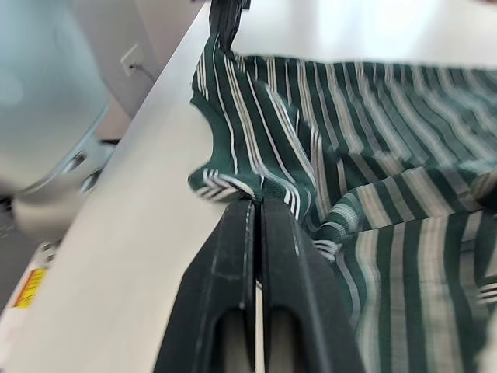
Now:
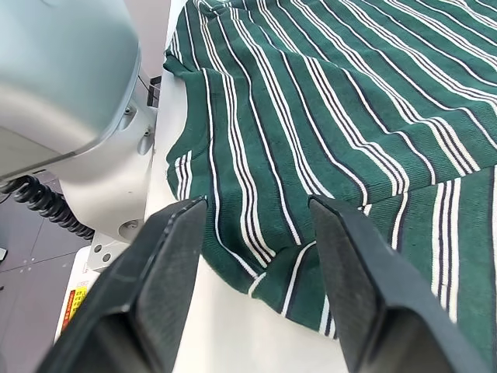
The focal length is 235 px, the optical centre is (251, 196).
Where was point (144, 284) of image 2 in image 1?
on the gripper
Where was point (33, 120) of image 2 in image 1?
out of view
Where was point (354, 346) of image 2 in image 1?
on the gripper
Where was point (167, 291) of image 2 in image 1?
on the gripper
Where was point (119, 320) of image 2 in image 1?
on the gripper
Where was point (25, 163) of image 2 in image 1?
out of view
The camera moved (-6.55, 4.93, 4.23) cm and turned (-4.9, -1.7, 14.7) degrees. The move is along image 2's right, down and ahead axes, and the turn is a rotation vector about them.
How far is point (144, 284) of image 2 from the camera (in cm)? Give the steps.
In image 1: it moves with the camera, so can't triangulate
Estimated depth ≈ 5.6 cm
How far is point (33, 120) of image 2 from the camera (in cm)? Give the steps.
In image 1: out of view, so can't triangulate
Estimated depth ≈ 9.8 cm
